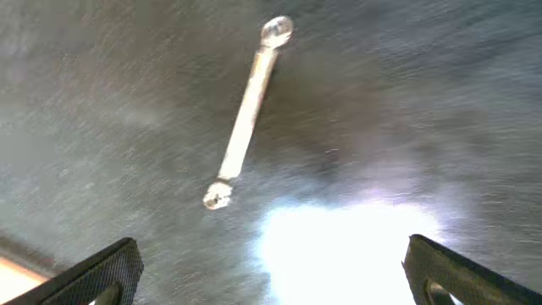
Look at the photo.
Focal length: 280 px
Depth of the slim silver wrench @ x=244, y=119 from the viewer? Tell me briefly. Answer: It's 11.0 inches away.
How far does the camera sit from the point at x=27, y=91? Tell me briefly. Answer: Its depth is about 13.4 inches.
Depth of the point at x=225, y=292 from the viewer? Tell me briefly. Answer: Depth: 11.2 inches.
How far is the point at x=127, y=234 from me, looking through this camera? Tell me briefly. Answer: Somewhere near 12.2 inches.
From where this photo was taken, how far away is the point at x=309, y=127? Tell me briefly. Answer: 10.5 inches from the camera.
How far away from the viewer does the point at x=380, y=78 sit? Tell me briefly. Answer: The camera is 10.0 inches from the point at x=380, y=78.
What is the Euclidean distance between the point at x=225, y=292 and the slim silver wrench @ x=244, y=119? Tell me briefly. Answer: About 7.1 inches apart.
